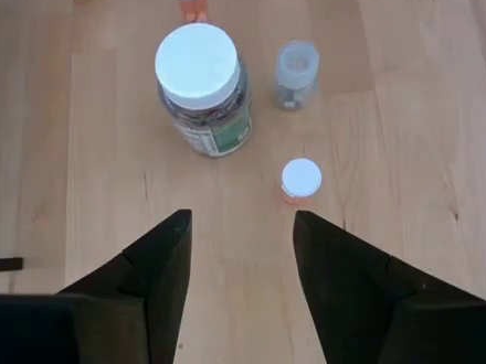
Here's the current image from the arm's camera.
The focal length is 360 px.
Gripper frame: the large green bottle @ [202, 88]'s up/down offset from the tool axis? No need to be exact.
3 centimeters up
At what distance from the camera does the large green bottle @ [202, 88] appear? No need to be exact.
Approximately 21 centimeters
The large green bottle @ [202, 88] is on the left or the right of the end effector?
Left
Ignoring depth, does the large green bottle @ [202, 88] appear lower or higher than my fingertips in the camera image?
Higher
